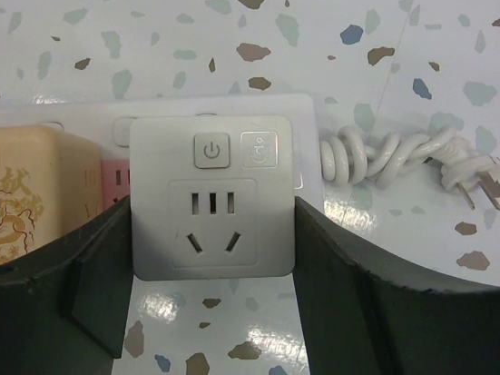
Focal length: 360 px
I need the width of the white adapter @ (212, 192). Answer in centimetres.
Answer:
About 5.7 cm
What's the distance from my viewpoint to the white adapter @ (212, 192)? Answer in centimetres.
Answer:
About 12.7 cm
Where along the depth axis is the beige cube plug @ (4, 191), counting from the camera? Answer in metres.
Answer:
About 0.127 m
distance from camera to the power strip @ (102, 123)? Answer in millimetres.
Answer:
About 203 mm
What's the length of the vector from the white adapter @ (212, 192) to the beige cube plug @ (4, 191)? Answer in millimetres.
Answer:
About 75 mm
